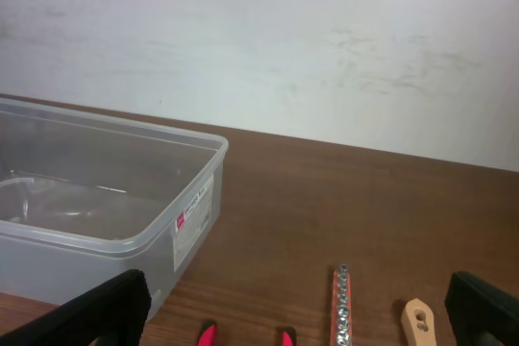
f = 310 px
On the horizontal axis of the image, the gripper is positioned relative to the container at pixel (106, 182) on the right.
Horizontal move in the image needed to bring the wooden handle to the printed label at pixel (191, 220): left.
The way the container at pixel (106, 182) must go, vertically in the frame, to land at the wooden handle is down.
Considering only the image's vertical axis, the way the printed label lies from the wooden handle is up.
